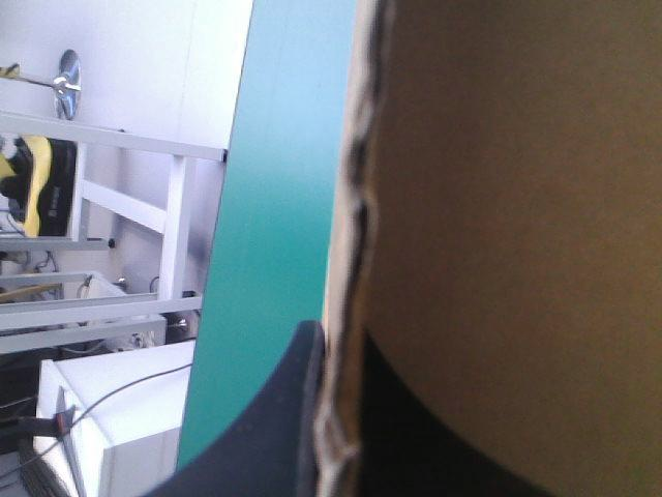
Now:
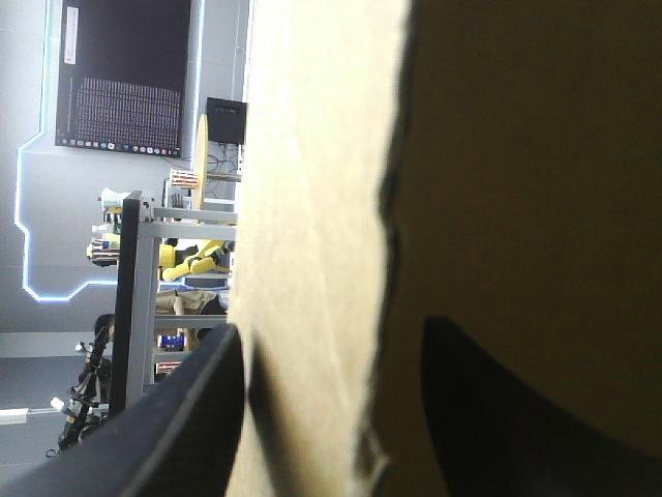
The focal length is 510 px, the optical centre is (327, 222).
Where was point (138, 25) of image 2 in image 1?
out of view
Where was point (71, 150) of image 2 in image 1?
out of view
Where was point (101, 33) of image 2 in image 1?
out of view
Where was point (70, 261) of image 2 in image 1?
out of view
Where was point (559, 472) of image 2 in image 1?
on the gripper
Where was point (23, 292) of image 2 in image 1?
out of view
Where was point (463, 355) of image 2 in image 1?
on the gripper
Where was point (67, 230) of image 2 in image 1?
out of view
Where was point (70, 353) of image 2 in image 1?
out of view
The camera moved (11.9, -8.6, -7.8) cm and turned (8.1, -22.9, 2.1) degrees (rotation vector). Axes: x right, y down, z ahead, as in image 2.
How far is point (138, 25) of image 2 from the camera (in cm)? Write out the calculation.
In image 1: out of view, so can't triangulate
Depth by eye ≈ 501.9 cm
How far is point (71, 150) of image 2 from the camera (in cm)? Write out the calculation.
In image 1: out of view, so can't triangulate
Depth by eye ≈ 508.7 cm
